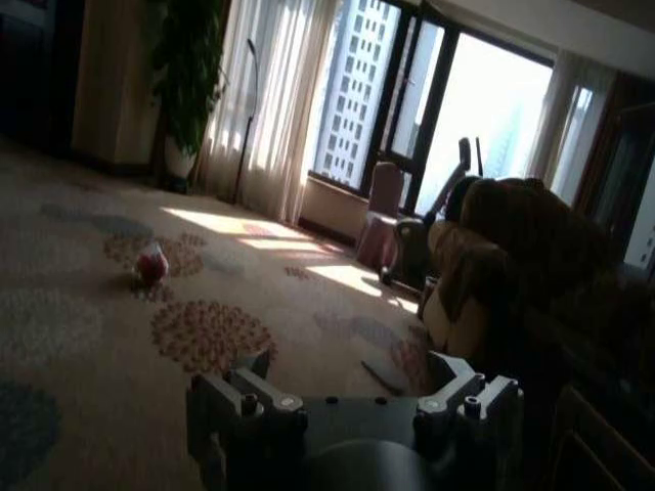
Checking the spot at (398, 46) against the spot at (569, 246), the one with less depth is the spot at (569, 246).
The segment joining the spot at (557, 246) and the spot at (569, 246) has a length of 0.08 meters.
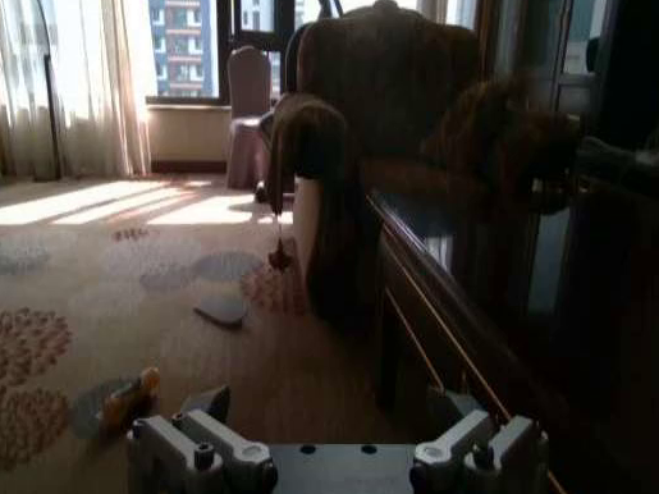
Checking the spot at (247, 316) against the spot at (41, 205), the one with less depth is the spot at (247, 316).
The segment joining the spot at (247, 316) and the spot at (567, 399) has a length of 1.38 meters.
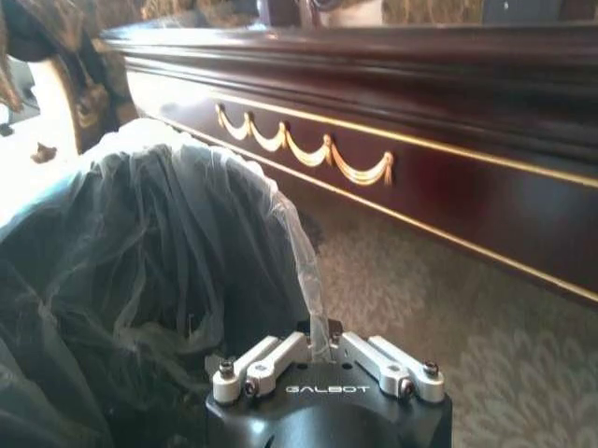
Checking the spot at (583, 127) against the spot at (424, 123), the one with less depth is the spot at (583, 127).
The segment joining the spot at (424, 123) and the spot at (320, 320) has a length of 0.27 meters.
